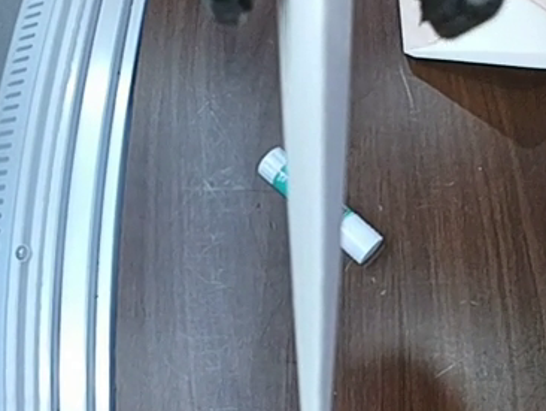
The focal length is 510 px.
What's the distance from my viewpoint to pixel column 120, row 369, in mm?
300 mm

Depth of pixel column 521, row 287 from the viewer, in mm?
266 mm

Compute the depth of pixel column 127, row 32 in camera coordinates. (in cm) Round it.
36 cm

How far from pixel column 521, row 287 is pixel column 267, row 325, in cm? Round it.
15 cm

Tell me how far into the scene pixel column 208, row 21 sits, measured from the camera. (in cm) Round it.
35 cm

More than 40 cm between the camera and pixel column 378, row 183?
No

